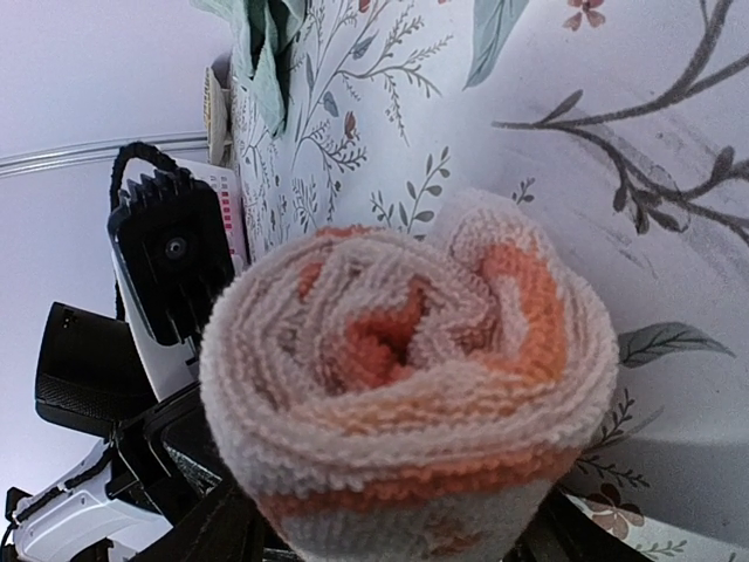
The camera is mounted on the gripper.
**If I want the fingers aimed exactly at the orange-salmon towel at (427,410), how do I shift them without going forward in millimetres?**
5 mm right / 49 mm up

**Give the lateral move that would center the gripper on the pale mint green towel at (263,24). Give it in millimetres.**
71 mm left

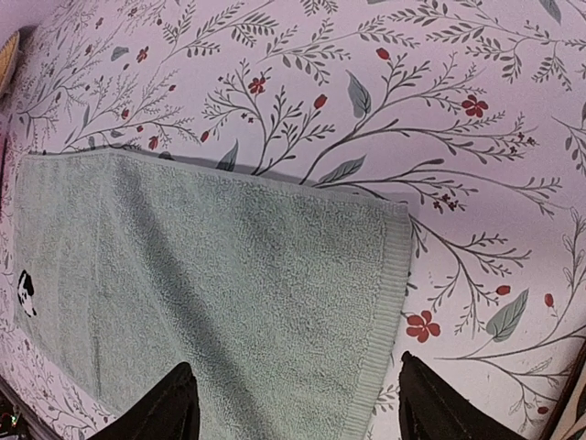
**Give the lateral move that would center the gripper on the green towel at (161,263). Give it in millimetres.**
99 mm left

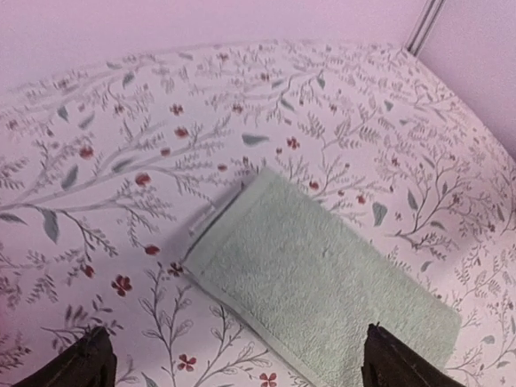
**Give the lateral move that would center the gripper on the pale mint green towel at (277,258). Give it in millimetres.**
33 mm right

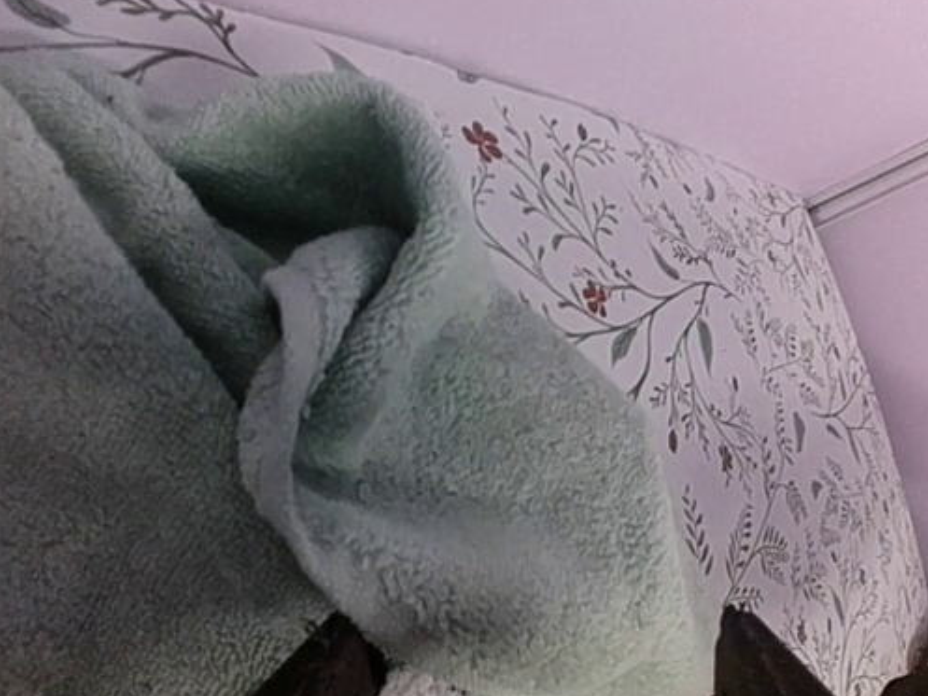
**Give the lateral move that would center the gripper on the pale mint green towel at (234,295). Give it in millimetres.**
52 mm left

